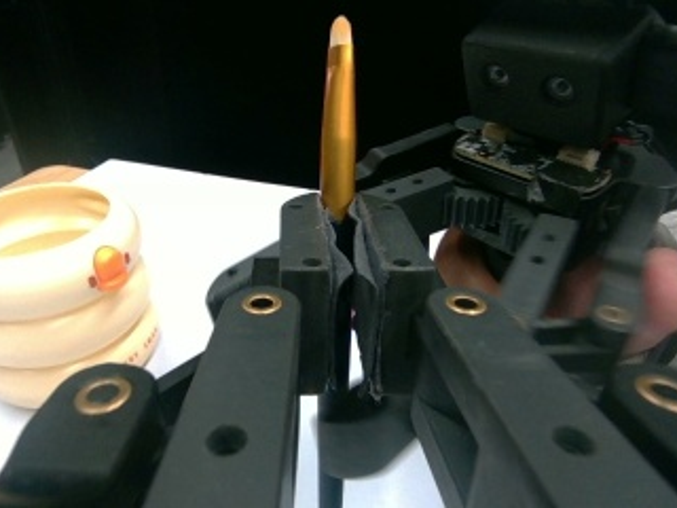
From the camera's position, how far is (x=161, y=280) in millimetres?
349

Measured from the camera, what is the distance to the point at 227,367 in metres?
0.061

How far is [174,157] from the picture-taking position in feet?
3.367

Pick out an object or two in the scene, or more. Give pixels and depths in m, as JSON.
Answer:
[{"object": "gold ferrule", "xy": [339, 128], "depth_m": 0.115}]

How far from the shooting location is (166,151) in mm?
1028

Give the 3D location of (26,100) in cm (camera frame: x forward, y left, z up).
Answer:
(113.1, 81.0, 39.9)

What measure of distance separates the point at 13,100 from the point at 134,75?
441mm

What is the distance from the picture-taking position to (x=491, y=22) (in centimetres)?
14.8

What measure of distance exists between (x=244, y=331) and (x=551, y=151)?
131mm

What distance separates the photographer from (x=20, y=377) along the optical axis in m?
0.226

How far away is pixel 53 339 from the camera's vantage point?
21.6 cm

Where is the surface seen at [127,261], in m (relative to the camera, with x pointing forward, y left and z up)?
(0.228, 0.108, -0.004)

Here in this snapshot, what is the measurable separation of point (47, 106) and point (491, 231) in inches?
51.00

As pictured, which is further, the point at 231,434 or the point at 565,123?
the point at 565,123

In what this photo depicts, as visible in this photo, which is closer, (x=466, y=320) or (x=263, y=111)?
(x=466, y=320)

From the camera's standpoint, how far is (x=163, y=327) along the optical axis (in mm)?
307

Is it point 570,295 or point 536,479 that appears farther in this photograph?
point 570,295

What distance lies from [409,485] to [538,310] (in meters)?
0.159
